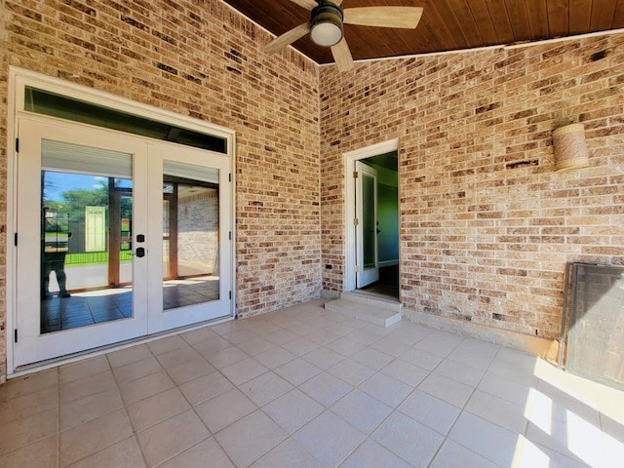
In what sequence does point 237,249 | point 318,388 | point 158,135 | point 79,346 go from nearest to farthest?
point 318,388 → point 79,346 → point 158,135 → point 237,249

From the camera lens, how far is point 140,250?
116 inches

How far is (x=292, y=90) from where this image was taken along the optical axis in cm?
428

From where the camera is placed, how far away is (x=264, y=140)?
12.9 ft

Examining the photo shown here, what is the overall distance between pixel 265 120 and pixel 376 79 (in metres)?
1.71

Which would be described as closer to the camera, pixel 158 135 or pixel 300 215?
pixel 158 135

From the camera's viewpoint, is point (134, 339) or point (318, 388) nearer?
point (318, 388)

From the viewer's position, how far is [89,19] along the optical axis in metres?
2.54

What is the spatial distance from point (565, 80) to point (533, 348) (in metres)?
2.59

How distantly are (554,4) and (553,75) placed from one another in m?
0.59

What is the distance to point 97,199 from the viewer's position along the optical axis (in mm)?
2738

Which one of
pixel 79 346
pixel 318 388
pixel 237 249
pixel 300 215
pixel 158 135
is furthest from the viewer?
pixel 300 215

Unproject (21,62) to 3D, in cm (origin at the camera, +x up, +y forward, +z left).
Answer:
(143, 226, 243)

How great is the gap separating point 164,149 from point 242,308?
7.23ft

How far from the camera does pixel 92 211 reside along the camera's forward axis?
8.89ft

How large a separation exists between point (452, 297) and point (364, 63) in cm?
351

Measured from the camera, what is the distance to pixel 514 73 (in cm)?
280

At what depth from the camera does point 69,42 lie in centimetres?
245

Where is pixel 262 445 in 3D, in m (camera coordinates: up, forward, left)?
(-1.22, 1.56, 0.29)

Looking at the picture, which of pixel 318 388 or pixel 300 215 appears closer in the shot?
pixel 318 388

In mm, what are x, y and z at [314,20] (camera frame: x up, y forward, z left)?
(1657, 2094, -19)

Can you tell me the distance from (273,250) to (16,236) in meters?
2.61

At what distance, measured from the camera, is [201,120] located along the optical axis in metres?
3.29
